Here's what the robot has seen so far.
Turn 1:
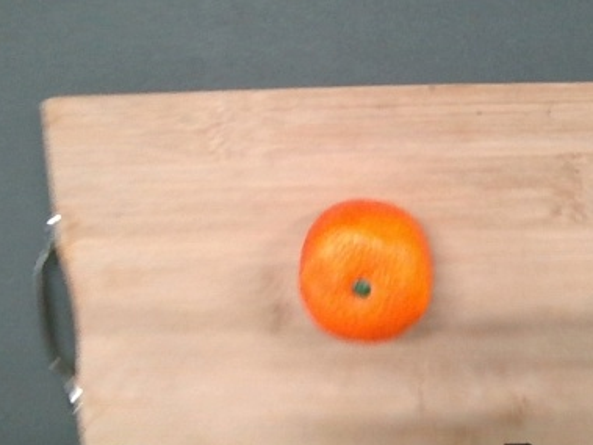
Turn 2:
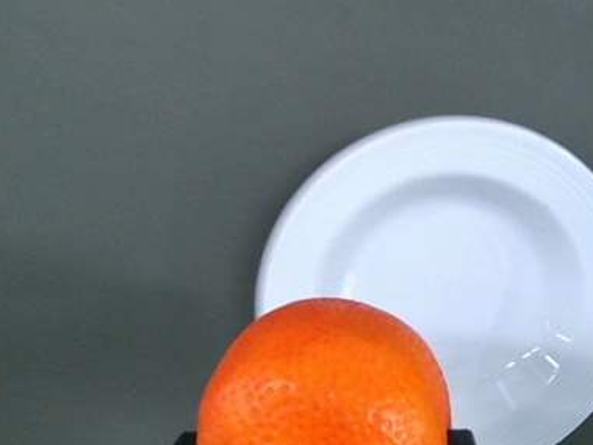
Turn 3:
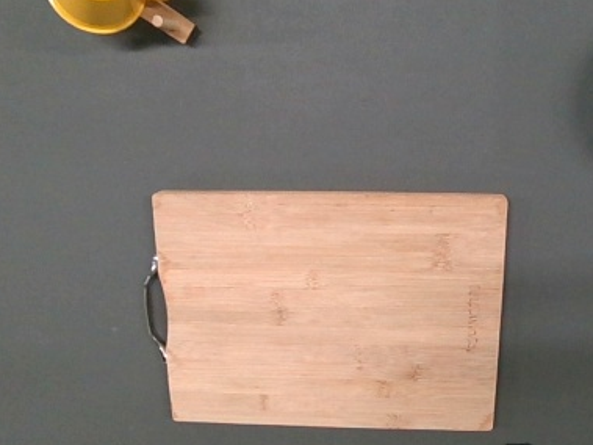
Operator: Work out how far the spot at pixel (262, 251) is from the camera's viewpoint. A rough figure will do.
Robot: 58 cm or so.
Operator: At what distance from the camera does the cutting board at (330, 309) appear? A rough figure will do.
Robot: Around 58 cm.
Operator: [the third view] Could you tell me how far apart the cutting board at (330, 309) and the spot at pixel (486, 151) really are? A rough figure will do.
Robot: Approximately 21 cm.
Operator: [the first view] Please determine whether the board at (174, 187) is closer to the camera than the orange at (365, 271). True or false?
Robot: false
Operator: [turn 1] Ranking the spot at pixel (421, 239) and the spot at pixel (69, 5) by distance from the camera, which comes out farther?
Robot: The spot at pixel (69, 5) is the more distant one.
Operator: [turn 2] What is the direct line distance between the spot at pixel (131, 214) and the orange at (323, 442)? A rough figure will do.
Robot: Estimated: 27 cm.
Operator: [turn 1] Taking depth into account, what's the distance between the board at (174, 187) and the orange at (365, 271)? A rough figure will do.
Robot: Somewhere around 12 cm.
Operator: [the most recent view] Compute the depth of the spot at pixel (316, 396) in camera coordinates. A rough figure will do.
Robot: Approximately 60 cm.
